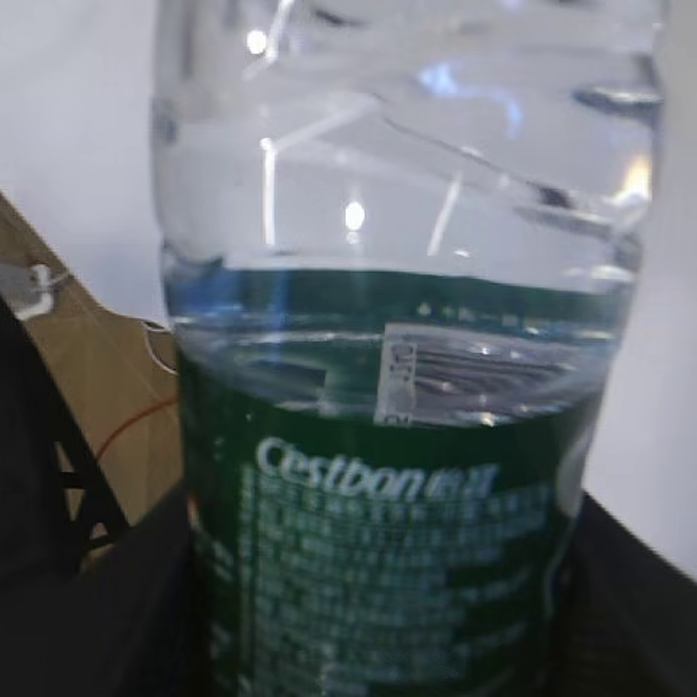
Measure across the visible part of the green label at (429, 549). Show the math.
Actual size: about 4.3 cm
Opposite edges: (193, 527), (557, 561)
Size in pixels = sqrt((557 - 193)^2 + (561 - 527)^2) = 366 px
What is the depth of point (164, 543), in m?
0.087
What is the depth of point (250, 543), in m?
0.074
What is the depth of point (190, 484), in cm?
8.6
